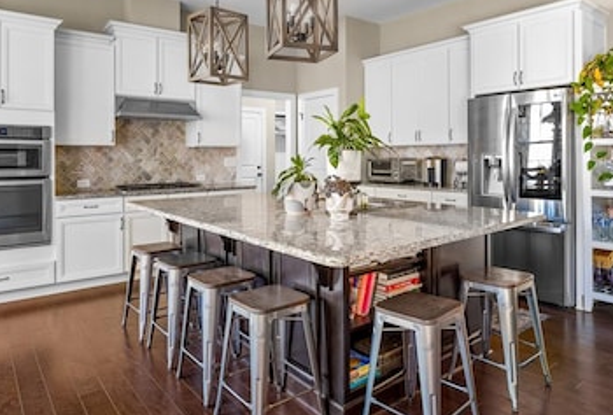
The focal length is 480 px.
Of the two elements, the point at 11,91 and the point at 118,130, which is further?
the point at 118,130

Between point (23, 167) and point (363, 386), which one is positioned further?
point (23, 167)

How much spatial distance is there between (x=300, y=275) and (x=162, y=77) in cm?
328

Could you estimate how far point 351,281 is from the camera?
2.22 meters

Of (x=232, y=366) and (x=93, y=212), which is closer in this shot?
(x=232, y=366)

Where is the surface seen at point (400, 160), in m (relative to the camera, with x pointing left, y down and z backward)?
(-1.12, -0.59, -5.57)

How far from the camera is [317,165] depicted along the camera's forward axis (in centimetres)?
639

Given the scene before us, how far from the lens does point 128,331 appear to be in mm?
3462

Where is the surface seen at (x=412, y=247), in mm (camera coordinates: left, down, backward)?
(-422, 148, -1905)

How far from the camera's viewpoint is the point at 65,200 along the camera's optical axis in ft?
13.9

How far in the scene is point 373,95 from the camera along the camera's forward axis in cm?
568

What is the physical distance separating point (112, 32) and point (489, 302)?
4.11 metres

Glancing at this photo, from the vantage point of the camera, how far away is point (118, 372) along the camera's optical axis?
2.85 metres

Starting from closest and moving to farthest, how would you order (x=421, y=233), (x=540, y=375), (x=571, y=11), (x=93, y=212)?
1. (x=421, y=233)
2. (x=540, y=375)
3. (x=571, y=11)
4. (x=93, y=212)

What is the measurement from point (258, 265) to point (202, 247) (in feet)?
2.39

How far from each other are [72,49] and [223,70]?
220 cm

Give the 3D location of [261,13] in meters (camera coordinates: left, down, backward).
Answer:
(0.53, -2.35, -5.49)

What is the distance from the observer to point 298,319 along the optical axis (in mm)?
2389

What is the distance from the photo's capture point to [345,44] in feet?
18.6

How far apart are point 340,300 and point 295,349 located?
54 cm

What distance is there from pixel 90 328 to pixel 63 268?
0.99m

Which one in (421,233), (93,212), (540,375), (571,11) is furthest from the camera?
(93,212)

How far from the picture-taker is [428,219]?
255cm
